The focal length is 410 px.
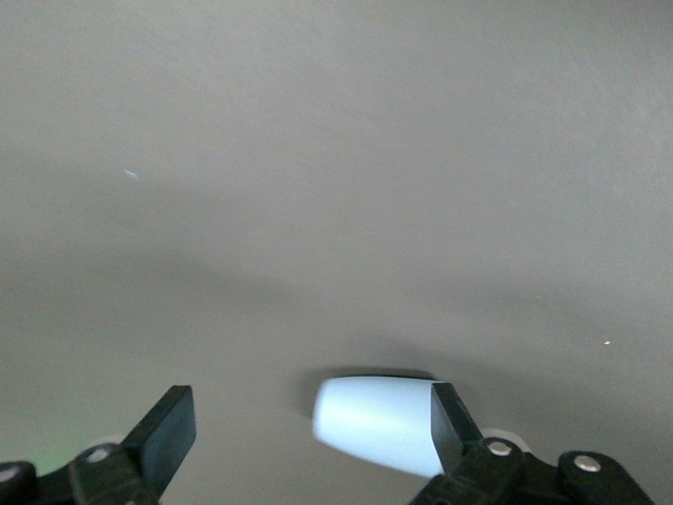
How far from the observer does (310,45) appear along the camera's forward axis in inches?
12.78

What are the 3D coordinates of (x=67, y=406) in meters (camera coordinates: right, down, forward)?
(-0.303, 0.166, 0.449)

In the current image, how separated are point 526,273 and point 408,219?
0.360ft

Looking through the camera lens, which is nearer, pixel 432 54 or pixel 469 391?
pixel 432 54

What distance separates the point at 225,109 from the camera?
0.346 m

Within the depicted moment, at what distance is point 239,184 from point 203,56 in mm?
109

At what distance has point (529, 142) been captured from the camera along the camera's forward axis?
0.319 m

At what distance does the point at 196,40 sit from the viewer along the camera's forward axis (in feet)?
1.101

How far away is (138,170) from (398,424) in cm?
31.8

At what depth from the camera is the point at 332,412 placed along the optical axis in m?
0.345

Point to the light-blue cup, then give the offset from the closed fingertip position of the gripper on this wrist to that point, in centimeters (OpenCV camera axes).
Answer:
(372, 421), offset (3.7, 7.3, 17.0)

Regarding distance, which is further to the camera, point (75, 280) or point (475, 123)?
point (75, 280)

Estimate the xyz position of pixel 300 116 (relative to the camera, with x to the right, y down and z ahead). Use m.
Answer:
(-0.033, -0.117, 0.339)

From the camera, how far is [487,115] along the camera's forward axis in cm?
31.9

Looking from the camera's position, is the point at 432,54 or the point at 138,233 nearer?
the point at 432,54

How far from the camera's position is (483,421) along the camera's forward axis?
383mm

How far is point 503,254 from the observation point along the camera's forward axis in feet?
1.125

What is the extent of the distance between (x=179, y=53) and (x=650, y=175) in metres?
0.392
